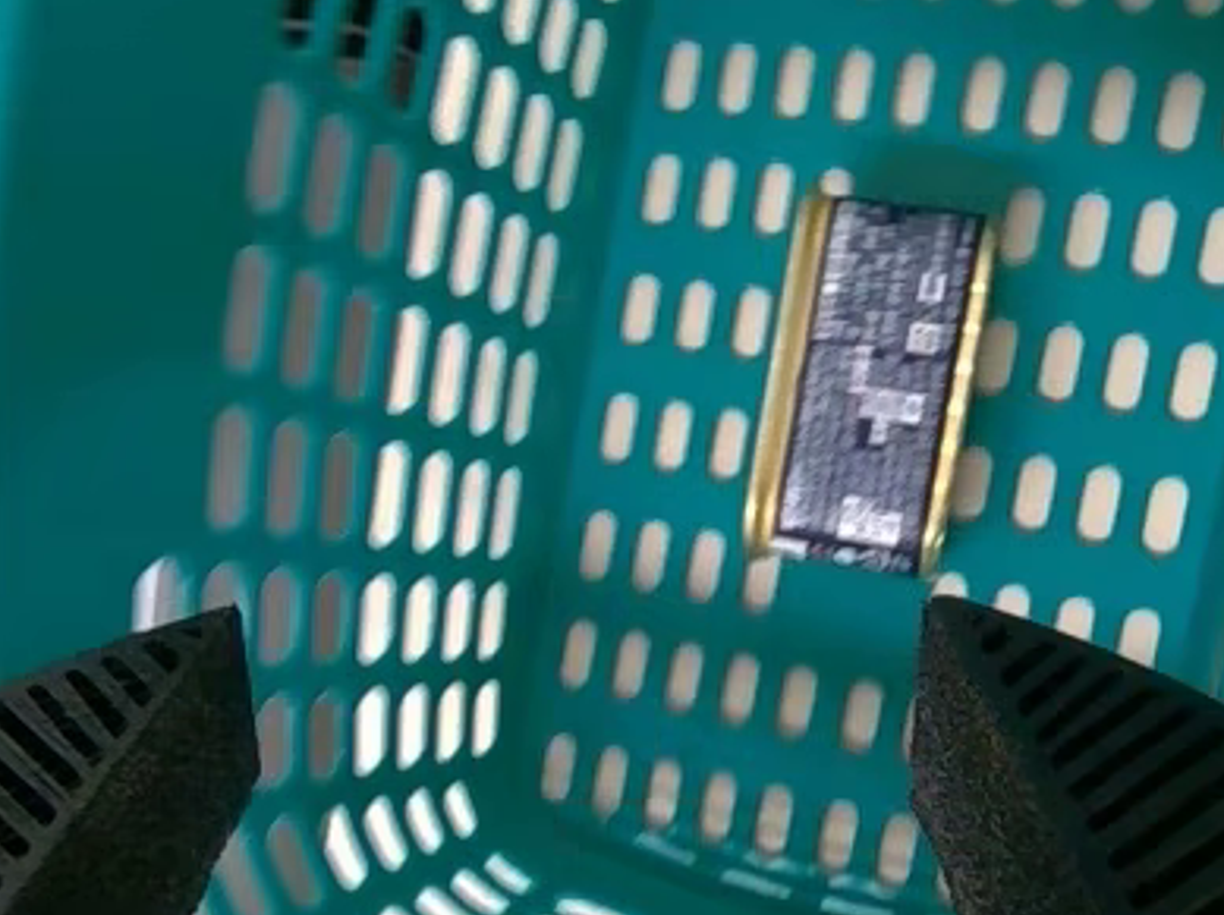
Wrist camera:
The can — depth? Answer in a sentence.
Answer: The camera sees the can at a depth of 314 millimeters.
Next: overall length of the can. Answer in a sentence.
Answer: The estimate for the length of the can is 92 millimeters.
How wide does the hand have to open to take the can? Answer in a sentence.
Answer: The physical width of the can comes out to 51 millimeters.
